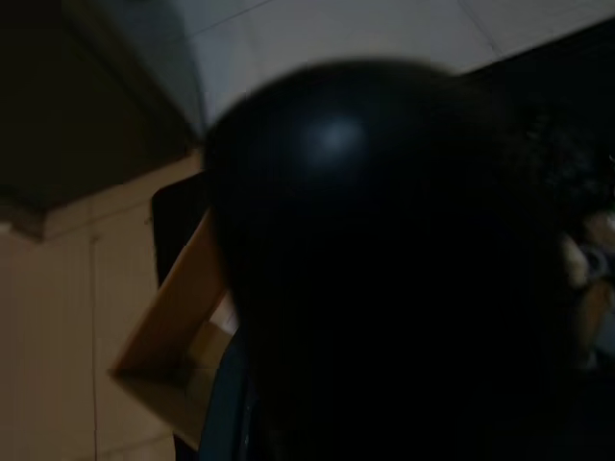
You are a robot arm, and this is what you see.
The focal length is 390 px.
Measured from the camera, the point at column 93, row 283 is 78.2 centimeters away.
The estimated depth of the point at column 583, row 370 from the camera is 49.0 centimeters.
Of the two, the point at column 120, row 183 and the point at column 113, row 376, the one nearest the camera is the point at column 113, row 376.
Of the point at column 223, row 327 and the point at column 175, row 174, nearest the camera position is the point at column 223, row 327.
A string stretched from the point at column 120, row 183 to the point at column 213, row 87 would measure 30.2 centimeters.
